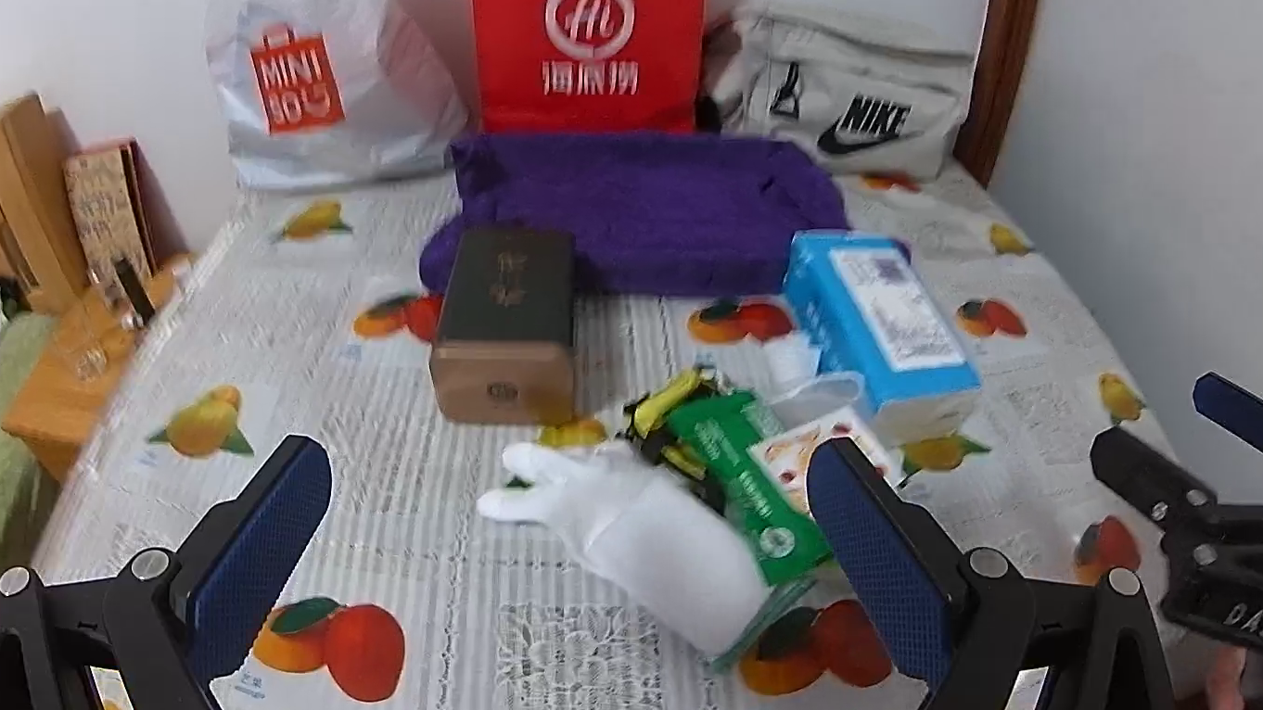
Q1. Which way should a wrist camera swing, right or left, to re-center its view from the blue tissue pack to the white glove? Answer in JSON.
A1. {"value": "left"}

Q2. If the gripper were directly over the blue tissue pack but should be over the white glove, which way should it shift to correct the error, right or left? Answer in JSON.
A2. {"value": "left"}

Q3. If this photo were rotated 90 degrees clockwise, would the white plastic bag at (310, 34) end up nearer the top or bottom? Answer in JSON.
A3. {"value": "top"}

Q4. To drop the white plastic bag at (310, 34) out of the shot soonest, which way should the camera pan, right or left? Answer in JSON.
A4. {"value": "right"}

